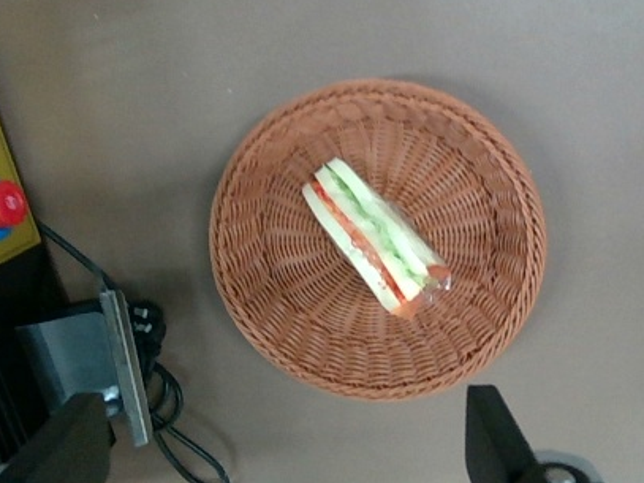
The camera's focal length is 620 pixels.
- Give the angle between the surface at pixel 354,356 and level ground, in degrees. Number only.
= 50
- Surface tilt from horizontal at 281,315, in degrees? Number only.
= 52
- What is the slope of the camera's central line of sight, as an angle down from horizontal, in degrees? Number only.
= 70
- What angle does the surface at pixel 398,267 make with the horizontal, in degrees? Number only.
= 39
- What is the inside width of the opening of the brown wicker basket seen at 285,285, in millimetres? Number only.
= 273
